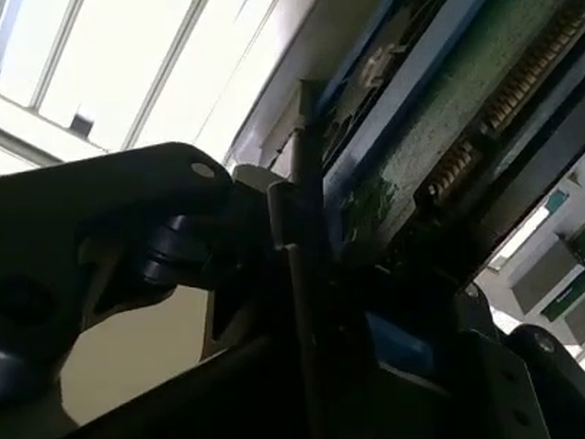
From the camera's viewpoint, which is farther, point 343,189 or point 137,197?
point 343,189

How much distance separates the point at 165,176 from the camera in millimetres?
96

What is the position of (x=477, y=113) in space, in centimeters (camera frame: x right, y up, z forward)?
(3.2, 1.8, 9.5)

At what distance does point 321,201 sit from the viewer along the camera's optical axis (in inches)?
4.74

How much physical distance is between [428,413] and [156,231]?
0.169ft

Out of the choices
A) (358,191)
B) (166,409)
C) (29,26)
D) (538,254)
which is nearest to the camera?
(166,409)

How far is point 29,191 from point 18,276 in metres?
0.02

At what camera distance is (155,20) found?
0.737 ft

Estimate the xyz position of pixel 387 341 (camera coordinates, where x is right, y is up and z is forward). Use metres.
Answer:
(0.017, -0.022, 0.100)

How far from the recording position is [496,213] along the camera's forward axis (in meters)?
0.10

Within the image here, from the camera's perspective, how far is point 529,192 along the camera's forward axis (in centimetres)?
9.6

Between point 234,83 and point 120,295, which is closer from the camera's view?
point 120,295

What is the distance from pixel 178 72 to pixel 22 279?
17.8cm

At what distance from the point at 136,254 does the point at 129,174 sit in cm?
1.3

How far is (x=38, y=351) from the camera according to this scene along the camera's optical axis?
0.06m

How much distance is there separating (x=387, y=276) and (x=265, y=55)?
0.479 ft

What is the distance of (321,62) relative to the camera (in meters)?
0.23

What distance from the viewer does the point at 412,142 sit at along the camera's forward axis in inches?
4.34

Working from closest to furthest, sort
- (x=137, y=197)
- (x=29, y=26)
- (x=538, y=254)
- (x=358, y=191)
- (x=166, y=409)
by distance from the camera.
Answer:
(x=166, y=409) → (x=137, y=197) → (x=358, y=191) → (x=29, y=26) → (x=538, y=254)

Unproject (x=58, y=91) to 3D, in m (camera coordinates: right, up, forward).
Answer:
(-0.096, 0.053, 0.241)

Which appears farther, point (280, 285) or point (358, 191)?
point (358, 191)

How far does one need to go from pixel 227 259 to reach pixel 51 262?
34 mm

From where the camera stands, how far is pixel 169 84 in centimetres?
23.7
